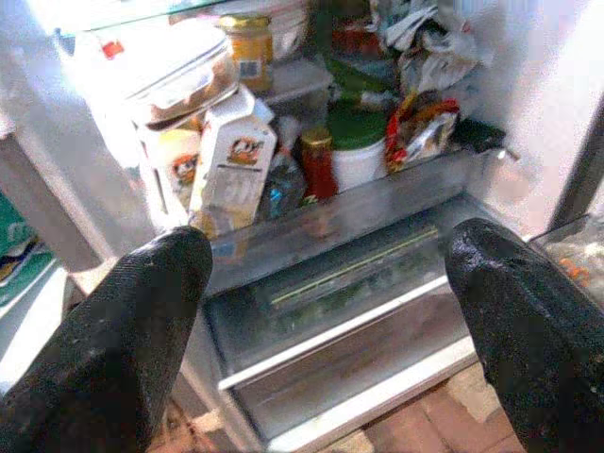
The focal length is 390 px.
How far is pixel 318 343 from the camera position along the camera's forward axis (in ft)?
1.61

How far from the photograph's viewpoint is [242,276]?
540 mm

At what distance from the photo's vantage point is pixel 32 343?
440 mm

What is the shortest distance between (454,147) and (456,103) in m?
0.06

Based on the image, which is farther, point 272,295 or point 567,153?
point 272,295

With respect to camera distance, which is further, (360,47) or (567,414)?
(360,47)

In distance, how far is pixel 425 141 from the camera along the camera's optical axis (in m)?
0.52

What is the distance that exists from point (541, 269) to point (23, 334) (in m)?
0.53

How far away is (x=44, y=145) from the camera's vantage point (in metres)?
0.23

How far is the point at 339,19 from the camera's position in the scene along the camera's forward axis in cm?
54.4

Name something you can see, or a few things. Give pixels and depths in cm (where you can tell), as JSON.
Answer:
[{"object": "clear crisper drawer", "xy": [348, 283]}, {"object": "green lid", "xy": [356, 127], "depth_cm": 50.4}, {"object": "red jar", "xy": [318, 161], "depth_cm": 49.1}, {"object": "yellow jar", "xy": [245, 42], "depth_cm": 45.4}, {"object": "white milk carton", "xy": [231, 156], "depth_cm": 42.4}]

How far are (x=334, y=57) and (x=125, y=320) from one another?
54.1cm

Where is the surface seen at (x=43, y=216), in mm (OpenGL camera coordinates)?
(-162, 6, -241)

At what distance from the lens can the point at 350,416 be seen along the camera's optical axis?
0.67m

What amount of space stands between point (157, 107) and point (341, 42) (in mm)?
296

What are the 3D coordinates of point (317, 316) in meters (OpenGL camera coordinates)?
(0.019, -0.122, -0.523)

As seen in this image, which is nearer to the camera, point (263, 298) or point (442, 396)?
point (263, 298)

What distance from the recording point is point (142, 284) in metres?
0.07
